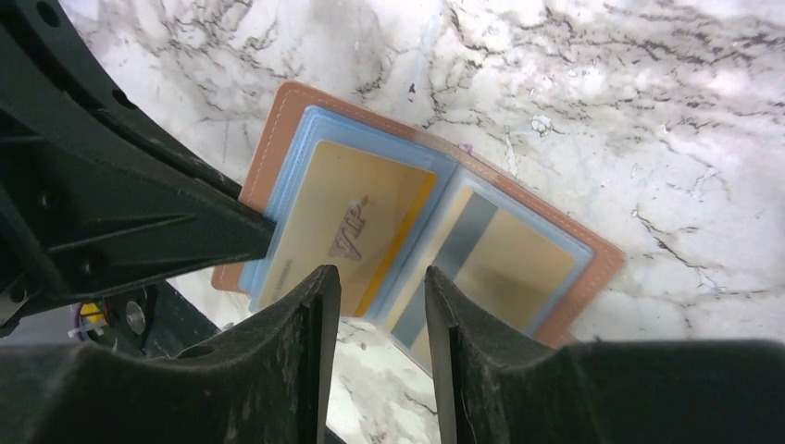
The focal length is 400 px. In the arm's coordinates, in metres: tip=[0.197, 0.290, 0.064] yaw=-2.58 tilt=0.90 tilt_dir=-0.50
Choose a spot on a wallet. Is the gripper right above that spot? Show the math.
Wallet: pixel (385, 203)
Going straight down, the gripper lands at: (434, 254)
Offset right in the image ≈ -0.013 m
Offset up in the image ≈ 0.025 m
Image right, in the arm's axes = (cos(yaw), sin(yaw)) = (cos(-2.58), sin(-2.58)) = (-0.846, -0.533)
Image up, in the arm's axes = (-sin(yaw), cos(yaw)) = (0.533, -0.846)
Move = offset right × image right + offset up × image up = -0.013 × (-0.846, -0.533) + 0.025 × (0.533, -0.846) = (0.024, -0.014) m
Target = tip + move = (0.197, 0.290) + (0.024, -0.014) = (0.221, 0.276) m
Length of the move = √(0.024² + (-0.014)²) = 0.028 m
Lined up (within 0.02 m)? 0.028 ≥ 0.02, so no
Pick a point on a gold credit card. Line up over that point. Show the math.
Gold credit card: pixel (364, 193)
Going straight down, the gripper lands at: (434, 254)
Offset right in the image ≈ -0.017 m
Offset up in the image ≈ 0.030 m
Image right, in the arm's axes = (cos(yaw), sin(yaw)) = (cos(-2.58), sin(-2.58)) = (-0.846, -0.533)
Image up, in the arm's axes = (-sin(yaw), cos(yaw)) = (0.533, -0.846)
Move = offset right × image right + offset up × image up = -0.017 × (-0.846, -0.533) + 0.030 × (0.533, -0.846) = (0.030, -0.016) m
Target = tip + move = (0.197, 0.290) + (0.030, -0.016) = (0.227, 0.274) m
Length of the move = √(0.030² + (-0.016)²) = 0.034 m
Already lined up (within 0.02 m)? 0.034 ≥ 0.02, so no
